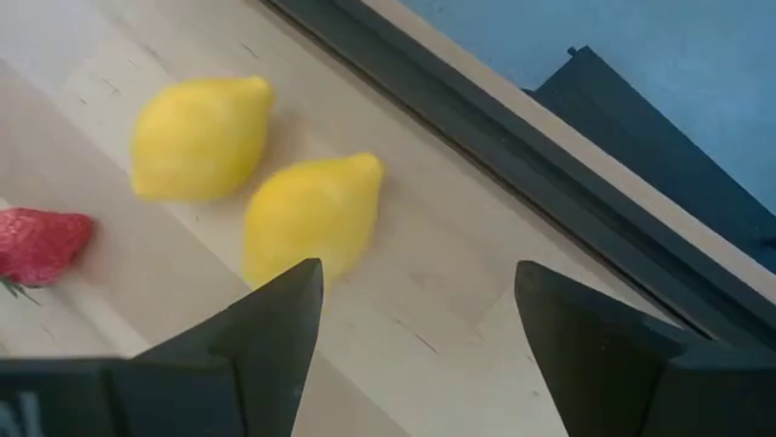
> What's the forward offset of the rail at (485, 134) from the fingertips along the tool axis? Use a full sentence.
Measured along the approach axis, the fingertips are short of the rail at (485, 134) by 5.7 cm.
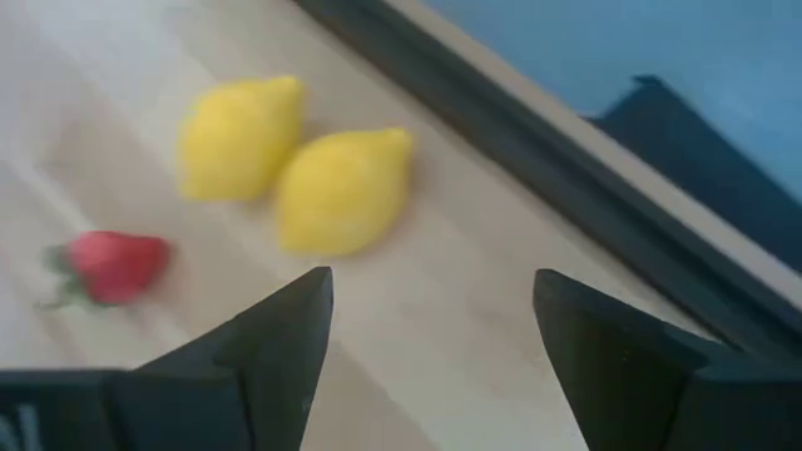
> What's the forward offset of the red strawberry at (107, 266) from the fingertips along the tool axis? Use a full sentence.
Measured along the approach axis, the fingertips are short of the red strawberry at (107, 266) by 5.5 cm.
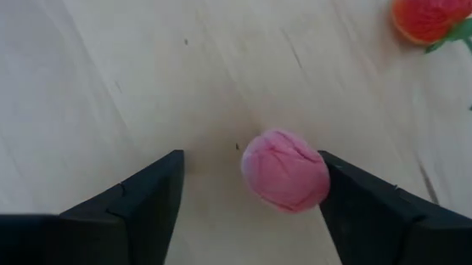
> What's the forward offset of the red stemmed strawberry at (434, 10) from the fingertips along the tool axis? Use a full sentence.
Measured along the approach axis, the fingertips are short of the red stemmed strawberry at (434, 10) by 1.5 cm.
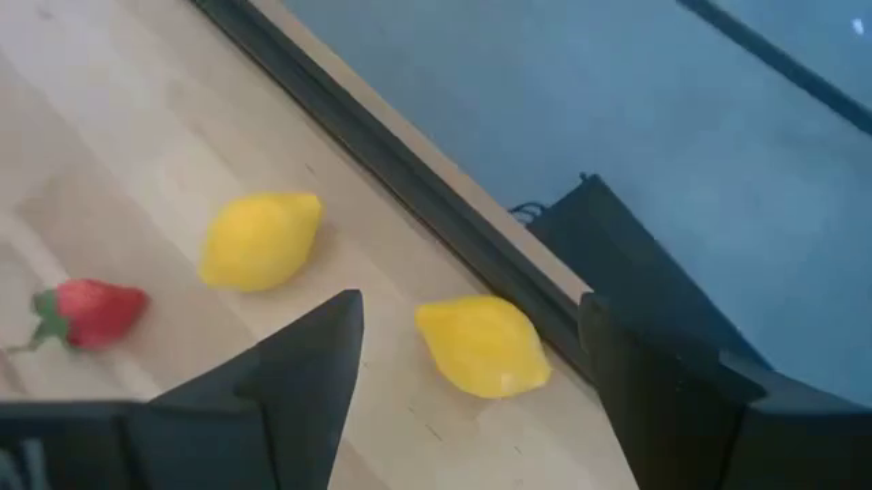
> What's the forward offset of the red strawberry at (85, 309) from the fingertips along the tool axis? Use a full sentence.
Measured along the approach axis, the fingertips are short of the red strawberry at (85, 309) by 7.5 cm.
